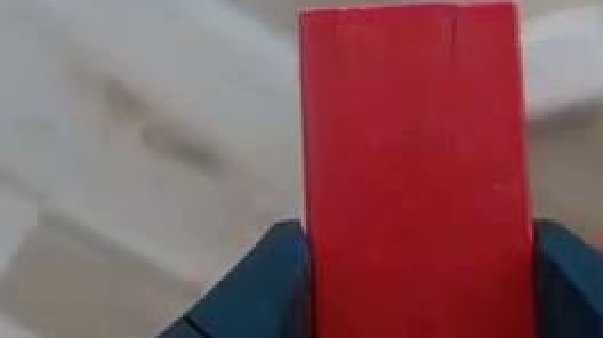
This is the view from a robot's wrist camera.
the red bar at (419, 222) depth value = 3.7 inches.
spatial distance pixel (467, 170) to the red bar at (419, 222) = 0.4 inches.
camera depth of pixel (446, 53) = 3.7 inches.
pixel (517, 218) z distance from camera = 3.7 inches.
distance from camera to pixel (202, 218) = 10.4 inches.
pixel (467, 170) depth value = 3.7 inches.
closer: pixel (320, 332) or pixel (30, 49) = Pixel (320, 332).
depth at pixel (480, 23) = 3.7 inches.
